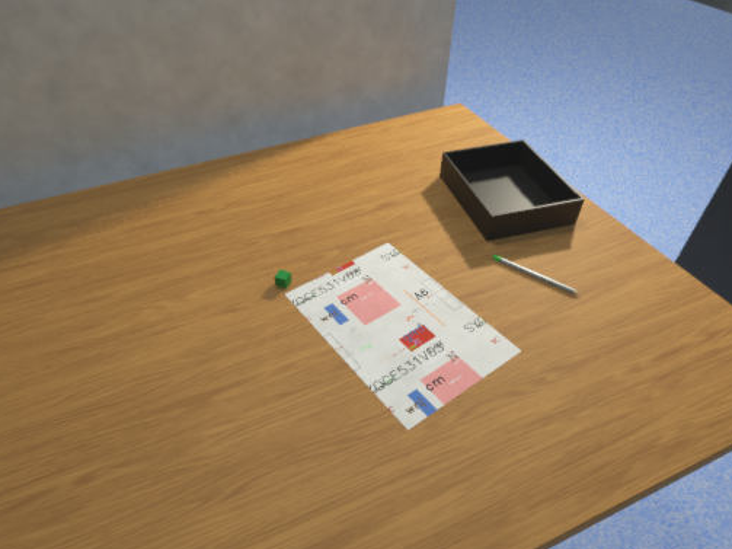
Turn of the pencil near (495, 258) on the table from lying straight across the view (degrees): 36
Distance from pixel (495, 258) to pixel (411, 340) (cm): 23
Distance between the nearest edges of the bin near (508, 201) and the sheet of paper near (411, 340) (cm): 14
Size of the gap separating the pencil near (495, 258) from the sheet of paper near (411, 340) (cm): 11
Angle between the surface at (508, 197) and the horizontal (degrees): 0
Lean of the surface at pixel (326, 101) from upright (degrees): 0
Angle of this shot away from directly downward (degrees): 47
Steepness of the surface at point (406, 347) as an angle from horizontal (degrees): 0
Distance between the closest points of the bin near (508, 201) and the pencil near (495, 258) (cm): 4
